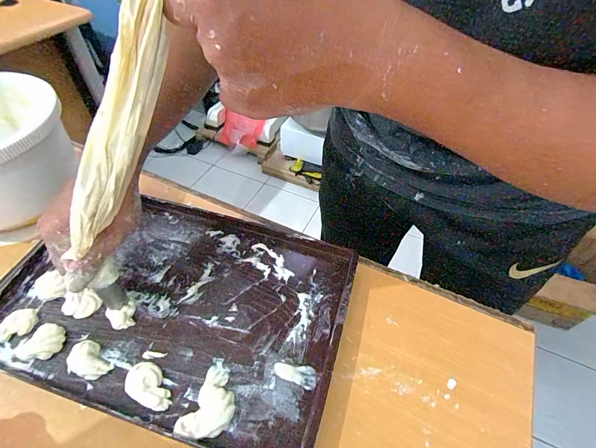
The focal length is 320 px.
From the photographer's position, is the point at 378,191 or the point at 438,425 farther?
the point at 378,191

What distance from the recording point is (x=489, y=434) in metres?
0.291

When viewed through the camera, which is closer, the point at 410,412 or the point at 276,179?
the point at 410,412

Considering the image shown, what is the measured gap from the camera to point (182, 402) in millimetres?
296

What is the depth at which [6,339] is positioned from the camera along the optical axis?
327 mm

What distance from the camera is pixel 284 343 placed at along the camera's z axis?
335mm

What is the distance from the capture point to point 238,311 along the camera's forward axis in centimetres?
35.7

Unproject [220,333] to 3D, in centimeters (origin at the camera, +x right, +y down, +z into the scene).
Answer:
(-8.2, 11.6, 34.1)

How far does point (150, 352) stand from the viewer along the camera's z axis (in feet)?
1.066

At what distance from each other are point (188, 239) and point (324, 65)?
0.994 feet

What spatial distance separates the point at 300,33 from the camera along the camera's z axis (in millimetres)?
174

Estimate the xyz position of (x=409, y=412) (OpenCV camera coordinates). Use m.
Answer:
(0.106, 0.180, 0.301)

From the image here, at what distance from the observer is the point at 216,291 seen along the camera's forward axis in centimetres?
37.3

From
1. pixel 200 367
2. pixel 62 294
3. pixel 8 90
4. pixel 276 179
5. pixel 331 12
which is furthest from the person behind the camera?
pixel 276 179

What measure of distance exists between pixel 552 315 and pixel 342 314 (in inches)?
45.05

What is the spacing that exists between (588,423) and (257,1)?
5.074ft

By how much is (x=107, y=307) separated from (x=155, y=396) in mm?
118

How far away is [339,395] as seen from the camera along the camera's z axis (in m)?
0.311

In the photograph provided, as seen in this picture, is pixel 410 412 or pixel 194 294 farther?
pixel 194 294

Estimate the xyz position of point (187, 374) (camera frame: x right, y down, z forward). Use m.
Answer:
(-0.108, 0.149, 0.313)

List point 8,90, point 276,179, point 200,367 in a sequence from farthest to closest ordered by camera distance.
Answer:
point 276,179 > point 8,90 > point 200,367

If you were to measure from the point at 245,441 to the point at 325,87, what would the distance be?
0.291 meters

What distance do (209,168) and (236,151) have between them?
16.0cm
